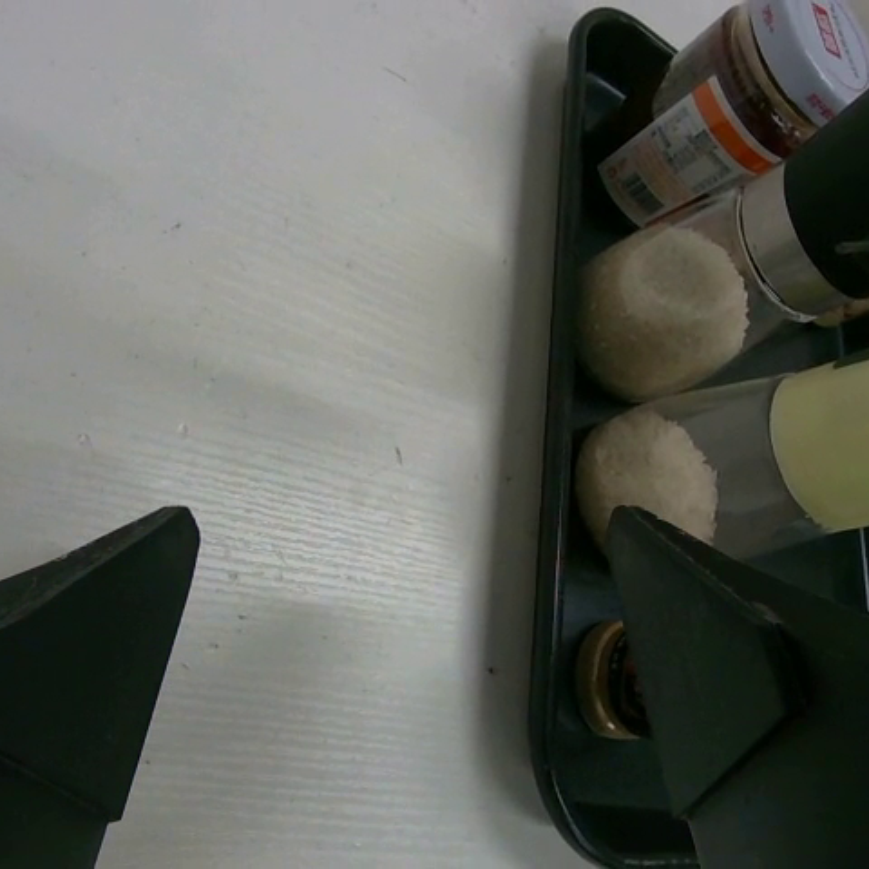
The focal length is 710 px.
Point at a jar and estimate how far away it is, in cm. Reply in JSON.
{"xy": [773, 462], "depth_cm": 19.8}
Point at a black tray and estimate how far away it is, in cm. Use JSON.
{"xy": [601, 786], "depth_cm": 22.9}
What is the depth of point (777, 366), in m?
0.353
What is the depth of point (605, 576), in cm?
25.3
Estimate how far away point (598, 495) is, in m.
0.246
